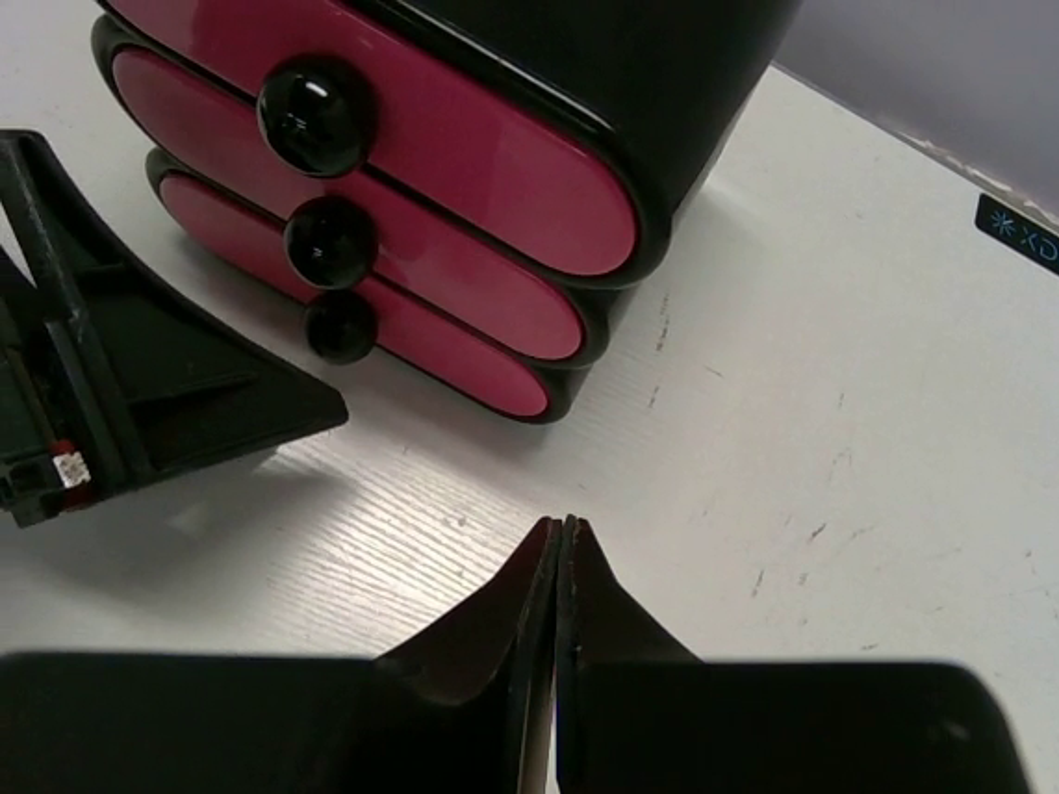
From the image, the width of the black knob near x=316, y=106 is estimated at 0.030 m.
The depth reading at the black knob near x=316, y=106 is 0.185 m.
